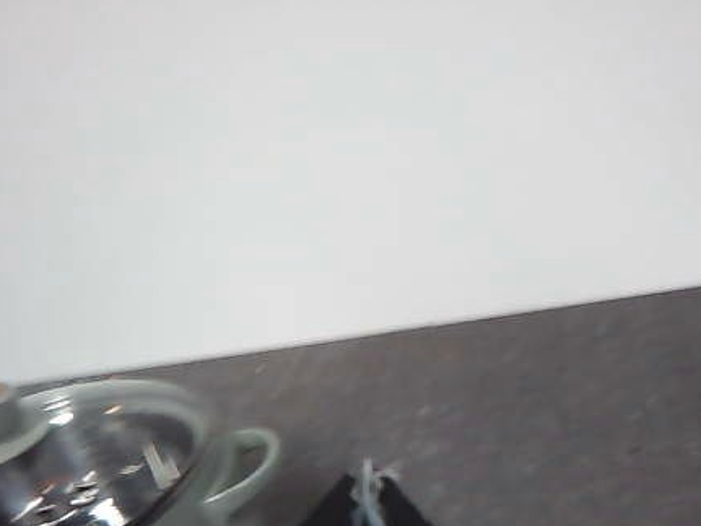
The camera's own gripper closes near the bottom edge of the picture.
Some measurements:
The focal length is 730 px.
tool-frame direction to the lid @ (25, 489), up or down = down
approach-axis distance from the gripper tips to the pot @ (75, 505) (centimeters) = 33.3
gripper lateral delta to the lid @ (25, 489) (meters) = 0.234 left
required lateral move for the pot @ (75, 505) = left
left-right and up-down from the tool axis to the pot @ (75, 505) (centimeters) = 20.6 left, 21.5 down
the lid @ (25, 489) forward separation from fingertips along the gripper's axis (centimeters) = 32.5
